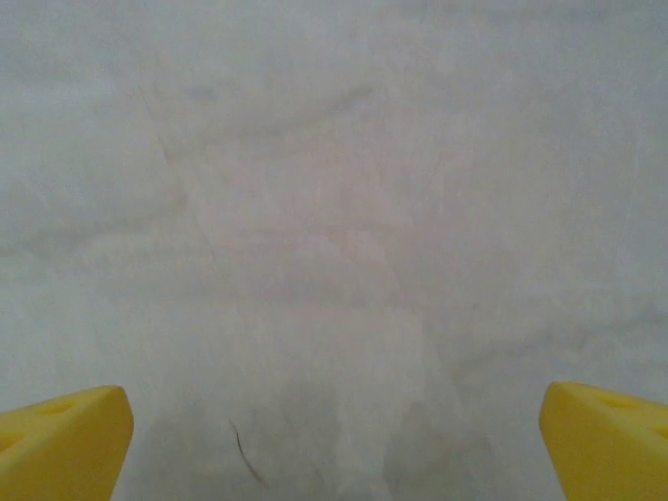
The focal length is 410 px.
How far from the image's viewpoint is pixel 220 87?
178 mm

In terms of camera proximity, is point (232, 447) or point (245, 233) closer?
point (232, 447)

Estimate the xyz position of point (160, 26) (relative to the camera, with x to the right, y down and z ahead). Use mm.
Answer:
(-79, -105, 189)

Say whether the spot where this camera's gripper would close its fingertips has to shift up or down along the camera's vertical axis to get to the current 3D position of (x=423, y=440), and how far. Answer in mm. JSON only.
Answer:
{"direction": "down", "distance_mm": 26}

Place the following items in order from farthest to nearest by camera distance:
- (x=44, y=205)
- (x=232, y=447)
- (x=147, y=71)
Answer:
(x=147, y=71) > (x=44, y=205) > (x=232, y=447)

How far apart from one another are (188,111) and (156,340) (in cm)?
9.6

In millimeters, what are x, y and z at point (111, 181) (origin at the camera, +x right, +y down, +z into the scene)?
(-84, -27, 157)

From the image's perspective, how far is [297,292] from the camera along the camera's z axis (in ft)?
0.48

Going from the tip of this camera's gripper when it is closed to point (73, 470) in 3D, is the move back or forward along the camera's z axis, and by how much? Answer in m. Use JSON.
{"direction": "back", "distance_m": 0.018}

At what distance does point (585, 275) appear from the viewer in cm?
15.8

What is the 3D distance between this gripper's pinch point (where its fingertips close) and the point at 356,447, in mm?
47

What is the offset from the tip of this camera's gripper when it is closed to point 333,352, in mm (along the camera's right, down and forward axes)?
(0, -1, 48)

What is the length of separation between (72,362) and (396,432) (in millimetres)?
108

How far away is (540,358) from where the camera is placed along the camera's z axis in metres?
0.14

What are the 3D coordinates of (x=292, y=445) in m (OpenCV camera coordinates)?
(-0.011, 0.061, 0.129)

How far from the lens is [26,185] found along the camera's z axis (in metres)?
0.15

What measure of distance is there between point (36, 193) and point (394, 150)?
0.463 feet

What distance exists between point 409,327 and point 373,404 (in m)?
0.03

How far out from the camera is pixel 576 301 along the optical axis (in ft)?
0.50

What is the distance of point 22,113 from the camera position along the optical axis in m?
0.17

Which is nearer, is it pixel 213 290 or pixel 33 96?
pixel 213 290

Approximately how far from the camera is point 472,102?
0.610ft

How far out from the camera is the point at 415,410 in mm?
136

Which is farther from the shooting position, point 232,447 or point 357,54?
point 357,54

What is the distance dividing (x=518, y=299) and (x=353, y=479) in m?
0.09

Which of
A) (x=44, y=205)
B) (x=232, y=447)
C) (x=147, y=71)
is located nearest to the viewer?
(x=232, y=447)

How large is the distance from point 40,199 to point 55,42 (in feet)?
0.26
